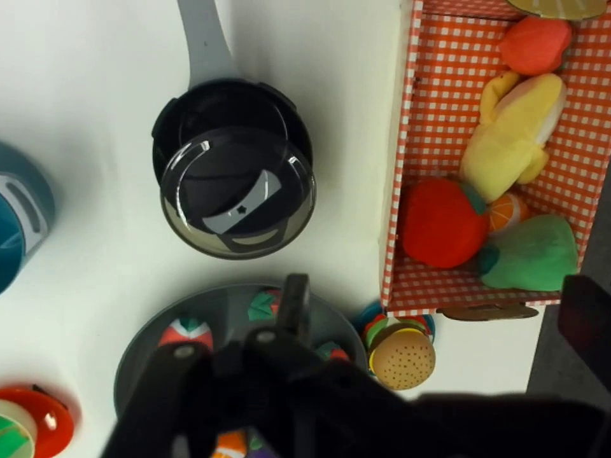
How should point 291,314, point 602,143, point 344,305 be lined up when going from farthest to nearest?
point 344,305
point 602,143
point 291,314

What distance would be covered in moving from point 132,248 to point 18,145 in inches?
4.76

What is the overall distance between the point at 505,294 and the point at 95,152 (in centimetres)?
37.3

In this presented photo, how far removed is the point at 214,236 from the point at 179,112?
3.70 inches

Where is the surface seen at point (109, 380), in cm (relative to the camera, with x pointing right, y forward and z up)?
(-20.0, 49.7, -15.6)

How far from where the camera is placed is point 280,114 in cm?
33.2

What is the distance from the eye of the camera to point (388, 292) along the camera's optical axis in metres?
0.383

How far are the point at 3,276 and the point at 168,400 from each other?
0.349 meters

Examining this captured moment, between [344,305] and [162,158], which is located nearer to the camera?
[162,158]

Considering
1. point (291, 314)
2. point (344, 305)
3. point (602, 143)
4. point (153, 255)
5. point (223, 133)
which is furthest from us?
point (344, 305)

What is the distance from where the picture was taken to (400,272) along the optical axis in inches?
17.06

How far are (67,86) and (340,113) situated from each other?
220 millimetres

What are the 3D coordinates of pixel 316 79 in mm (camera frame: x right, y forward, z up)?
(10, 403, 129)

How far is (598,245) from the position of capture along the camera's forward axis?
1.546 metres

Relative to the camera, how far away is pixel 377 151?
0.435 meters

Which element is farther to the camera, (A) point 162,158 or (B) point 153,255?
(B) point 153,255

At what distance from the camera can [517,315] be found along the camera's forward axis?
0.368 m

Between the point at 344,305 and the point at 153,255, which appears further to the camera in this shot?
the point at 344,305

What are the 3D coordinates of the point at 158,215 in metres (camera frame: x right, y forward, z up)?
(-0.132, 0.434, 0.012)

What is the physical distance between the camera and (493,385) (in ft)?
1.892

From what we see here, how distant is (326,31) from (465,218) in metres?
0.196

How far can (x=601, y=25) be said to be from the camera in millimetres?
362

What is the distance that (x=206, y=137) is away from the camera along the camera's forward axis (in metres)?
0.318
